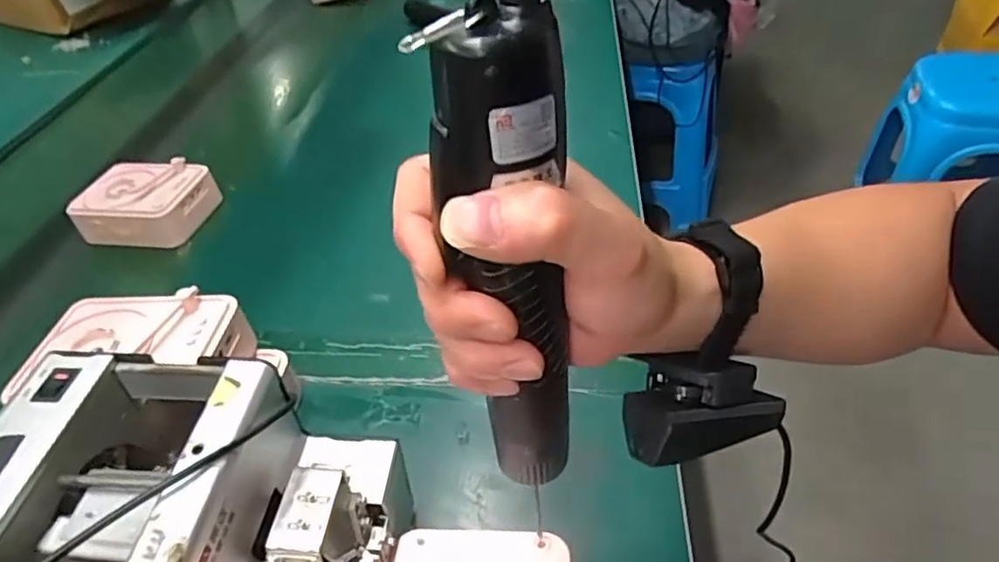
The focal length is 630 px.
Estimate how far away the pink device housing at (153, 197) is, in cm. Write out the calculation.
Endpoints: (65, 213), (222, 196)
Physical size ≈ 17.1 cm
Size in pixels = √((222 − 65)² + (213 − 196)²) = 158 px
Depth = focal length × physical size / size in pixels = 630 × 17.1 / 158 = 68.2 cm
